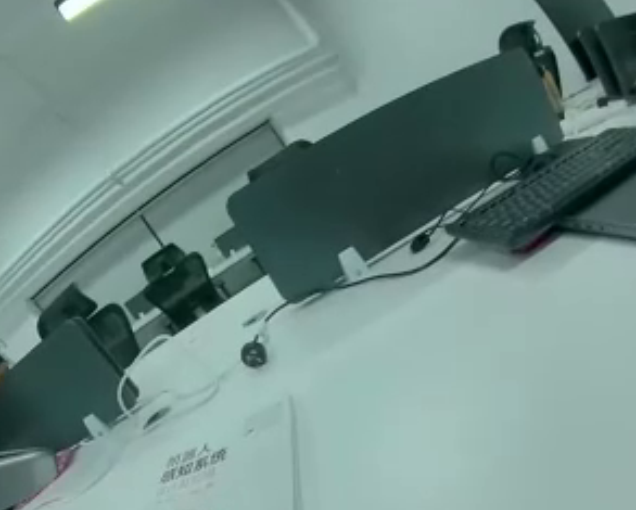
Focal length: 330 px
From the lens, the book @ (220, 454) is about 28.7 centimeters away.
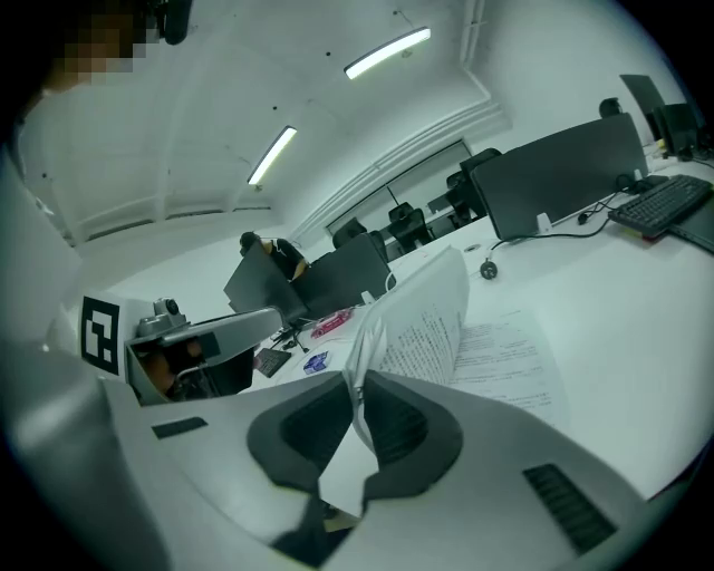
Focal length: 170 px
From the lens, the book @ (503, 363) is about 16.5 centimeters away.
